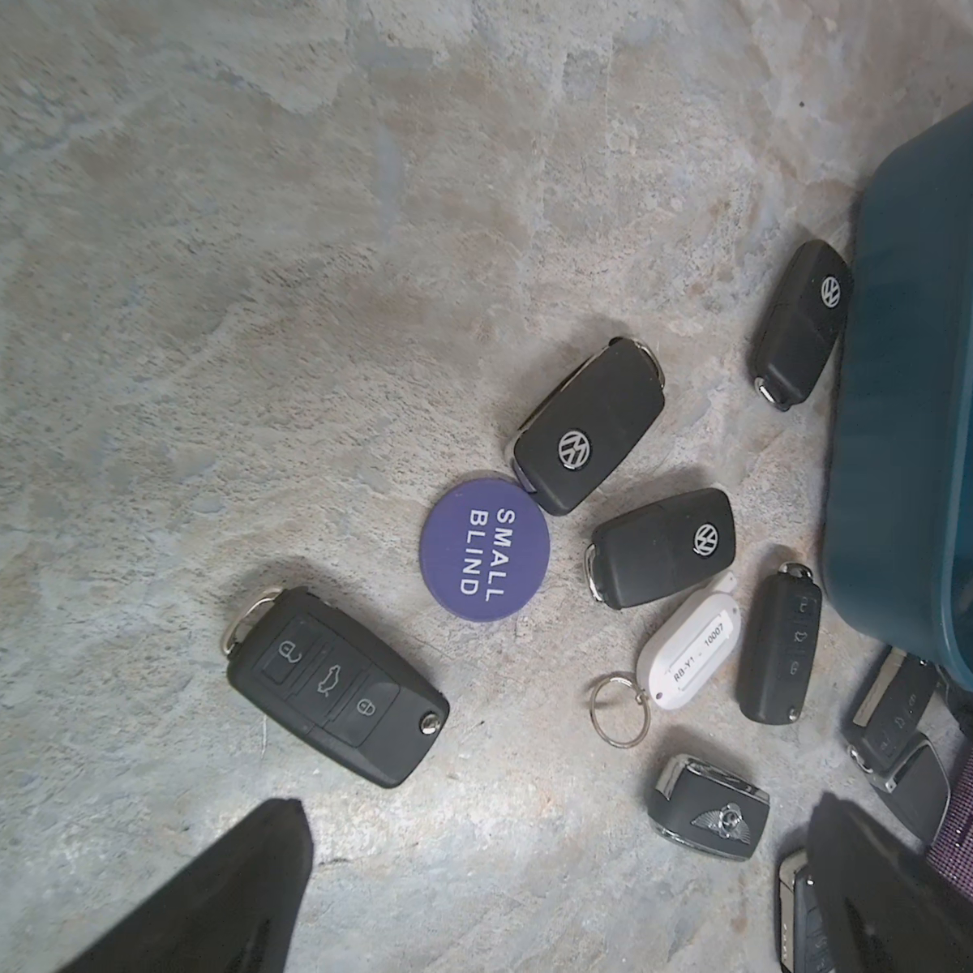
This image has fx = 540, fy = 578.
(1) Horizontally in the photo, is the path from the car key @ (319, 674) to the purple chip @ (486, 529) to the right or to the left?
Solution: Right.
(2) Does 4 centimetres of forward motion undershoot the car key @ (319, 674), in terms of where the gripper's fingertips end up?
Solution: Yes.
